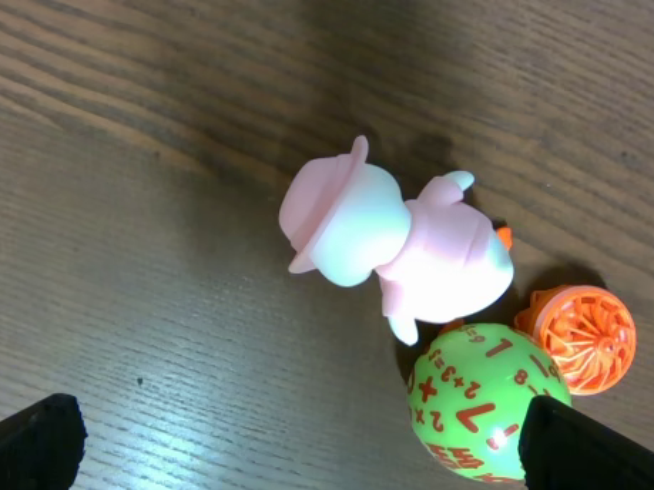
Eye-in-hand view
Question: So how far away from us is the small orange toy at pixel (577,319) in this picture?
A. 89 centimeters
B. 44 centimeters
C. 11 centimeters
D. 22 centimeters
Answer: D

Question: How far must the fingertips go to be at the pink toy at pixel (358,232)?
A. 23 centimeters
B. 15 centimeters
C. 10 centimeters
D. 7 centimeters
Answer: C

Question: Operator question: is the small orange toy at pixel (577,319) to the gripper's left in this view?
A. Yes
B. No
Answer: B

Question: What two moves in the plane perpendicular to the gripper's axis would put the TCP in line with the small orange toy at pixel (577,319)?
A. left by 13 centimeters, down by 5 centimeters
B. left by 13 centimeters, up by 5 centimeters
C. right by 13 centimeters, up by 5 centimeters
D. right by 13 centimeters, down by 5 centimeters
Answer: D

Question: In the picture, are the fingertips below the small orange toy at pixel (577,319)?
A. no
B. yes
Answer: B

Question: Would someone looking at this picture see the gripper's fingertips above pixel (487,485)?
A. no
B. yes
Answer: B

